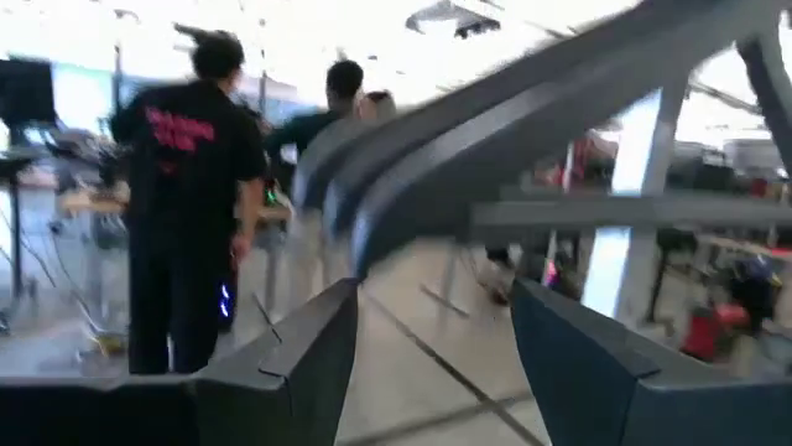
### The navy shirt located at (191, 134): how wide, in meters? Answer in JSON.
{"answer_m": 0.419}

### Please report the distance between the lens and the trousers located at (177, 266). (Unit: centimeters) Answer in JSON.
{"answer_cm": 135.0}

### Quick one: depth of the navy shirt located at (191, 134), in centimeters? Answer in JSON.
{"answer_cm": 125.7}

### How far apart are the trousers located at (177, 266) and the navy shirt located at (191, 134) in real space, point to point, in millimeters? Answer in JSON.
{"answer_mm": 448}

